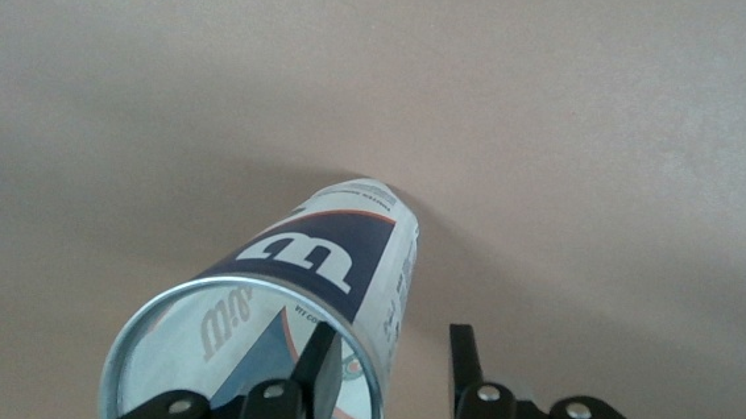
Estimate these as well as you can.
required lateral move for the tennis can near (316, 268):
Left
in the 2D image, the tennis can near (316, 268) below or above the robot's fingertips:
Above
